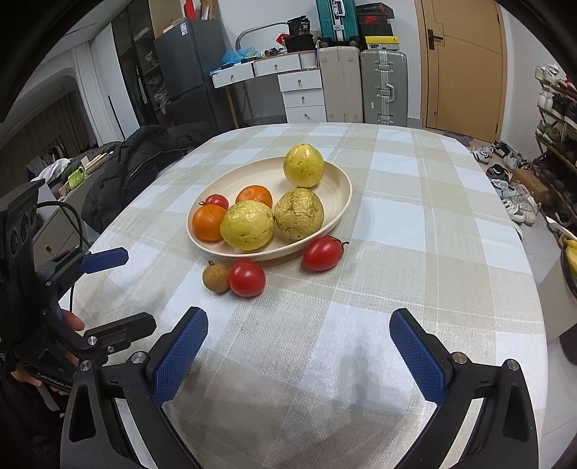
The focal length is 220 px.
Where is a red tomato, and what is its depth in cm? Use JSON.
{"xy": [247, 279], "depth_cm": 19.3}
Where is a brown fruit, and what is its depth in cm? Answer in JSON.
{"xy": [215, 276], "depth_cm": 20.2}
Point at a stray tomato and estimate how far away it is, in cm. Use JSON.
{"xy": [215, 199], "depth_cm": 28.5}
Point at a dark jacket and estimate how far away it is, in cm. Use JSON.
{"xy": [153, 147], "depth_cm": 75.5}
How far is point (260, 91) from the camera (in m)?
2.051
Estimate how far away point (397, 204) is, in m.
0.275
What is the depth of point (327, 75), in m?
1.514
